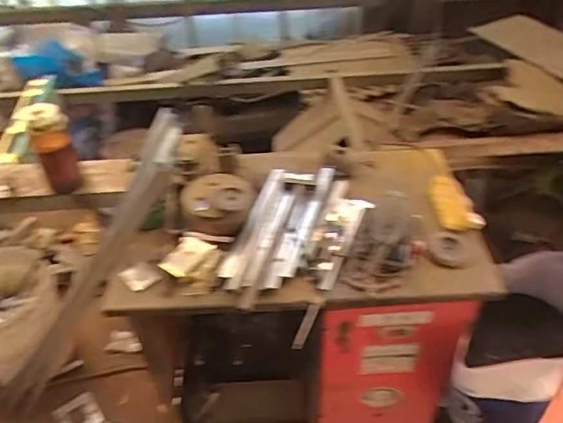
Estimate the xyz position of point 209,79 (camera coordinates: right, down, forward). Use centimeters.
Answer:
(-27.3, -50.1, 187.2)

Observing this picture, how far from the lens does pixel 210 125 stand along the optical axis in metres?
2.234

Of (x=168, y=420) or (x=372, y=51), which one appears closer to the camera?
(x=168, y=420)

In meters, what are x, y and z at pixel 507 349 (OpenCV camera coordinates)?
(0.567, 0.344, 1.232)

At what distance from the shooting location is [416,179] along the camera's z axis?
1.367 metres

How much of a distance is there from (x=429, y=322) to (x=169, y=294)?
569 millimetres

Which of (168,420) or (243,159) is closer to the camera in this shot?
(243,159)

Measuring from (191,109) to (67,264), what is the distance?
808mm

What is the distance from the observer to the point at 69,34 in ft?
7.234

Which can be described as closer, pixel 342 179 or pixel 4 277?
pixel 342 179

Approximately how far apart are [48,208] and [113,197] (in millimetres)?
180

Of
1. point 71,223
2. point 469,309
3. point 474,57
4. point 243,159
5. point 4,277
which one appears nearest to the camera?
point 469,309

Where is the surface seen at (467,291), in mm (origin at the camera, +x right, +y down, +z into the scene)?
(386, 166, 1019)

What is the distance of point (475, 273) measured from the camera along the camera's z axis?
3.409ft

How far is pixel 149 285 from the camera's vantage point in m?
0.995

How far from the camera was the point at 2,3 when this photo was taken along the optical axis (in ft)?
8.023

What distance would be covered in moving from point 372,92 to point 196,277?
151.5 cm

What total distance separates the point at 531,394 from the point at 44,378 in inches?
61.02

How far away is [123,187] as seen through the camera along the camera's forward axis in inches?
46.16

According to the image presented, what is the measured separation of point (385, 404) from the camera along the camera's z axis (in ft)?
4.457

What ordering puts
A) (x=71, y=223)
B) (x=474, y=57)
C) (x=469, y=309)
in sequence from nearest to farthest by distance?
1. (x=469, y=309)
2. (x=71, y=223)
3. (x=474, y=57)

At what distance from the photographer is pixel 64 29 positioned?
227.4cm

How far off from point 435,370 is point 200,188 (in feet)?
2.454
